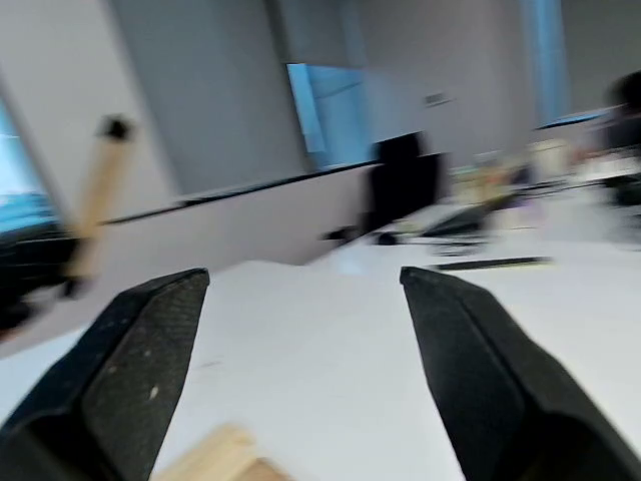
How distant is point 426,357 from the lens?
84 millimetres

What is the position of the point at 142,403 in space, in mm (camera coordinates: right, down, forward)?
(-36, 30, 63)

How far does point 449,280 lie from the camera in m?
0.08

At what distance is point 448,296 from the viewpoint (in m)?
0.07

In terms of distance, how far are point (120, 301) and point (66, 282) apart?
150mm

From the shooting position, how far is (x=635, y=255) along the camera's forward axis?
1.833 ft

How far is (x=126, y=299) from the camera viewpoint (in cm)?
6.9

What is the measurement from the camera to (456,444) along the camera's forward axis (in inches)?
2.70

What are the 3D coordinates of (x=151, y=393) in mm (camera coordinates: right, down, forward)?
(-35, 29, 66)

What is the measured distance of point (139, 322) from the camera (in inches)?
2.51

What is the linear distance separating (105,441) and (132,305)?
2.6 centimetres

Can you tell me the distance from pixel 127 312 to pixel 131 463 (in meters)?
0.03

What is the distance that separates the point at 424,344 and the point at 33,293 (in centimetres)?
21.4

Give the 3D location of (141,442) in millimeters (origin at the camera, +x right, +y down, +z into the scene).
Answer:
(-36, 38, 63)

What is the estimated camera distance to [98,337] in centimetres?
6.0

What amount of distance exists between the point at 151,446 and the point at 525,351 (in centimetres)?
7.9

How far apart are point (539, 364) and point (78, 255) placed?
21.9 cm

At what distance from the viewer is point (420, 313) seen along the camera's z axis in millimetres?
88
